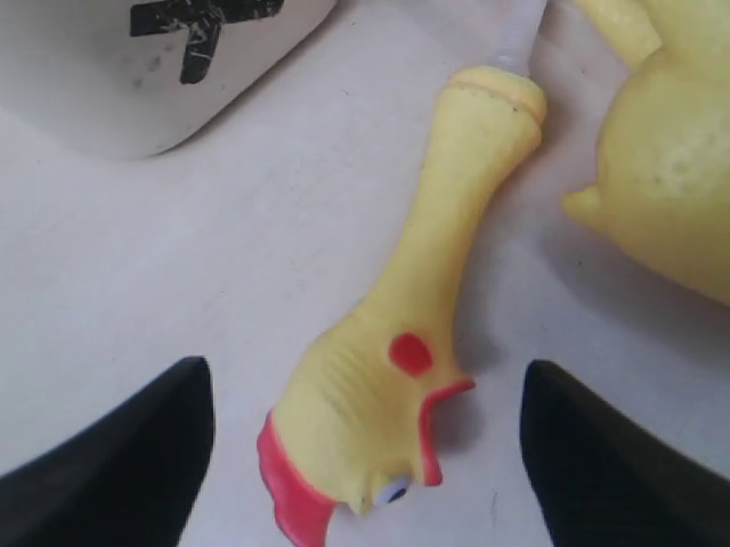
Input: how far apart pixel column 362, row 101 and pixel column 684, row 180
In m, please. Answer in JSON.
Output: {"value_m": 0.129}
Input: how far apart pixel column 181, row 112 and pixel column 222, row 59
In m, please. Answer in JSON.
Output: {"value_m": 0.026}
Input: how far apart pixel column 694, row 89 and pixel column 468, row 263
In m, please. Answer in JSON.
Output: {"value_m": 0.090}
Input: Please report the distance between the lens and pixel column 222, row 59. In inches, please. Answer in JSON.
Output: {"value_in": 8.4}
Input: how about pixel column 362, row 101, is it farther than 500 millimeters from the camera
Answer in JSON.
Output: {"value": false}
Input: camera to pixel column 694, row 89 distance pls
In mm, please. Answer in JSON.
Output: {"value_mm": 150}
